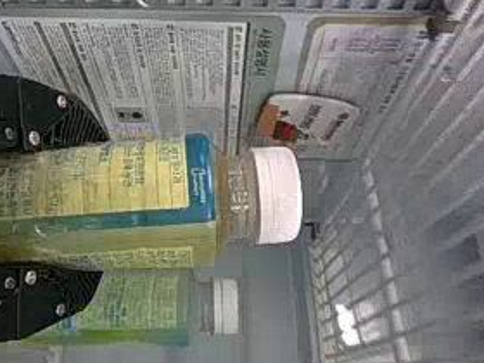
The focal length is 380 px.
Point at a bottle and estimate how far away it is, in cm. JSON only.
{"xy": [123, 203], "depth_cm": 13.2}
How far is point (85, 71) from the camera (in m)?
0.23
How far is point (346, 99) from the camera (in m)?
0.26
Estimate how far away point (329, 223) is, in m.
0.38
